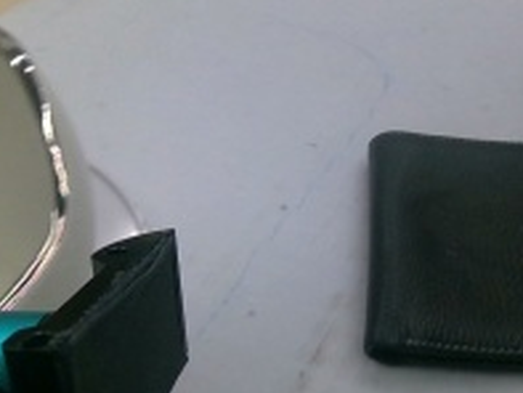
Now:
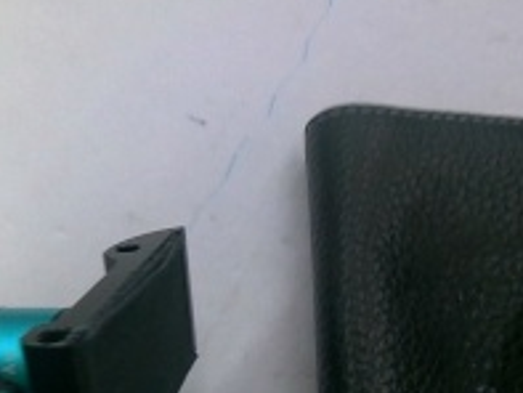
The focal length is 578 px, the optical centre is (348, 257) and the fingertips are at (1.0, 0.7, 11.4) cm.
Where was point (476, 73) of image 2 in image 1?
[469, 124]
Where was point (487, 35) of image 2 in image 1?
[477, 107]
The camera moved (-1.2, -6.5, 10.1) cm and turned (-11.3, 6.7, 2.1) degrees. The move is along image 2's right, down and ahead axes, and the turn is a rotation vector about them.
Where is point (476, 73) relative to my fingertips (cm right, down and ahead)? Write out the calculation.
Same point in image 1: (469, 124)
Lens distortion: small
Without the rotation = (469, 124) rotated by (11.3, -6.7, -2.1) degrees = (398, -3)
Parallax in x = 398 - 476 = -78 px
Pixels from centre = 398 - 348 = 50 px
Depth = (focal length * move right - pixels from centre * move ahead) / parallax = (578 * (-1.2) - 50 * 10.1) / (-78) = (-693.6 - 505) / (-78) = -1198.6 / (-78) = 15.4 cm
Right of the camera = (x - centre x) * depth / focal length = (476 - 348) * 15.4 / 578 = 3.4 cm
Down from the camera = (y - centre y) * depth / focal length = (73 - 257) * 15.4 / 578 = -4.9 cm
Offset = (right, down, depth) - fingertips = (3.4, -4.9, 15.4) - (1.0, 0.7, 11.4) = (2.4, -5.6, 4.0) cm
Between the fingers? no
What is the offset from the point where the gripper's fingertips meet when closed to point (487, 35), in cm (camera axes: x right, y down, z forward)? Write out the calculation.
Same point in image 1: (477, 107)
Lens distortion: small
Without the rotation = (477, 107) rotated by (11.3, -6.7, -2.1) degrees = (406, -23)
Parallax in x = 406 - 487 = -81 px
Pixels from centre = 406 - 348 = 58 px
Depth = (focal length * move right - pixels from centre * move ahead) / parallax = (578 * (-1.2) - 58 * 10.1) / (-81) = (-693.6 - 585.8) / (-81) = -1279.4 / (-81) = 15.8 cm
Right of the camera = (x - centre x) * depth / focal length = (487 - 348) * 15.8 / 578 = 3.8 cm
Down from the camera = (y - centre y) * depth / focal length = (35 - 257) * 15.8 / 578 = -6.1 cm
Offset = (right, down, depth) - fingertips = (3.8, -6.1, 15.8) - (1.0, 0.7, 11.4) = (2.8, -6.8, 4.4) cm
Between the fingers? no
